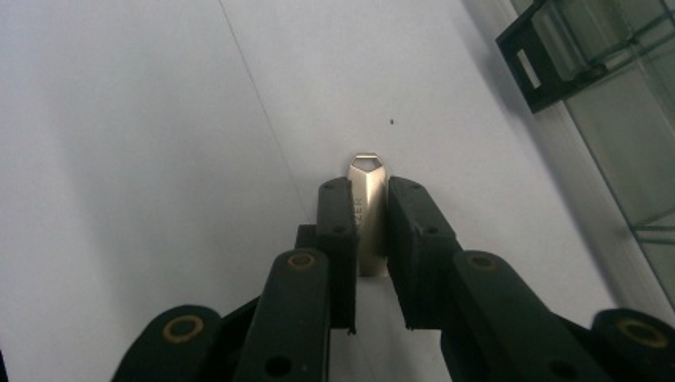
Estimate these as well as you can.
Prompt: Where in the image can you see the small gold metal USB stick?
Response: (366, 209)

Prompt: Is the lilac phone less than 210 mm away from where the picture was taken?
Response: not in this picture

